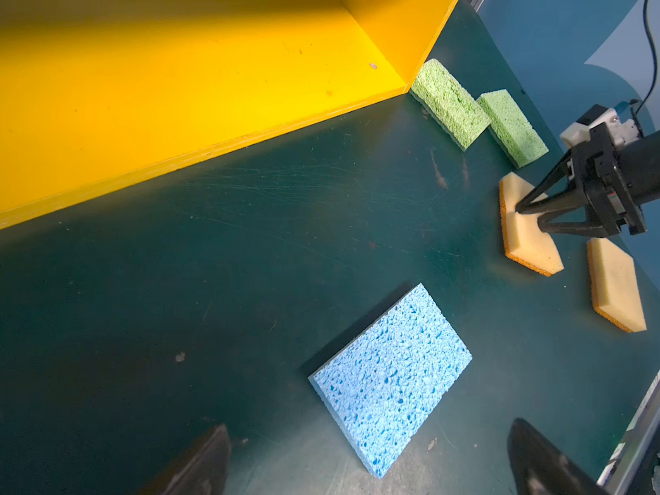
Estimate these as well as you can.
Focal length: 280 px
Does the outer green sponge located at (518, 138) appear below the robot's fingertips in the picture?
No.
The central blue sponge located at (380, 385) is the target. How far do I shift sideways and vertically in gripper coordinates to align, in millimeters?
Right 12 millimetres / down 70 millimetres.
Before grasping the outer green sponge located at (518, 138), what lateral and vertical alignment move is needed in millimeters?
Right 220 millimetres / up 68 millimetres.
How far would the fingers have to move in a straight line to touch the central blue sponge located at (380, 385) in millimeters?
About 108 millimetres.
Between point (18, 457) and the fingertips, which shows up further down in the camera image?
Point (18, 457).
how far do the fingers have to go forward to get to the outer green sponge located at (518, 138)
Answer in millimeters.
About 366 millimetres.
